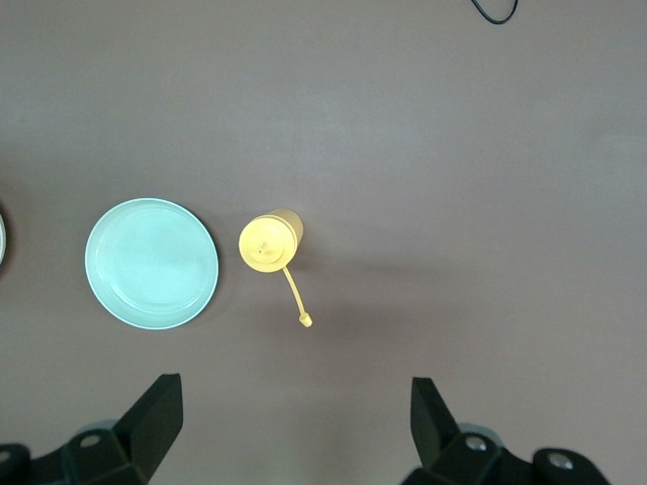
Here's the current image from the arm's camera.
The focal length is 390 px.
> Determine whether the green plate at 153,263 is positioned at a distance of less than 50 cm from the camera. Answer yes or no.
no
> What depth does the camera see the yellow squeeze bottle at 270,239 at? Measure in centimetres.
42.1 cm
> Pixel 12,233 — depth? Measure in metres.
0.597 m
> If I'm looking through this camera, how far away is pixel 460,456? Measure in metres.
0.100 m
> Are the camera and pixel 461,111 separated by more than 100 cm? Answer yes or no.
no
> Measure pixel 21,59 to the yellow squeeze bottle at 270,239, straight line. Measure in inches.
19.1 in
